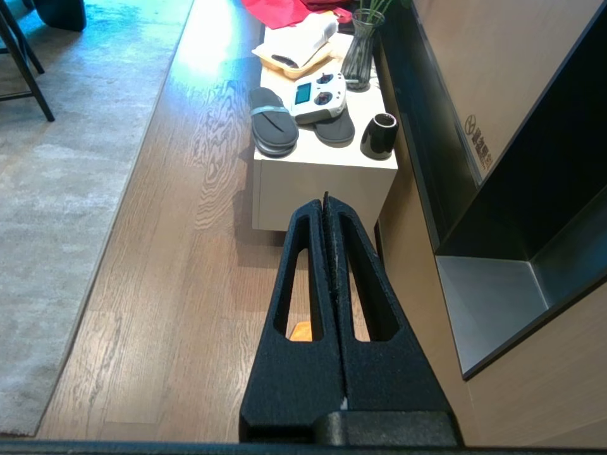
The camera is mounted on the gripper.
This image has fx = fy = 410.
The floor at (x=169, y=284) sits 124 cm from the camera.
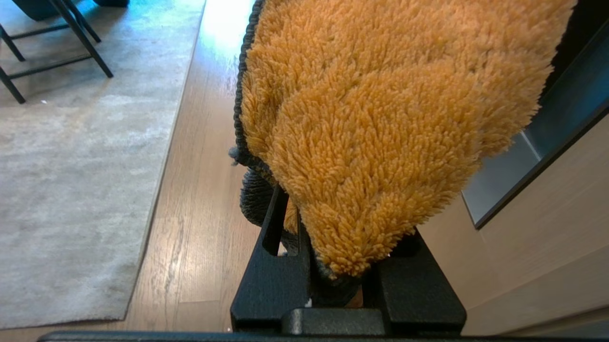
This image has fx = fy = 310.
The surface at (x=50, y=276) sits 97 cm from the camera.
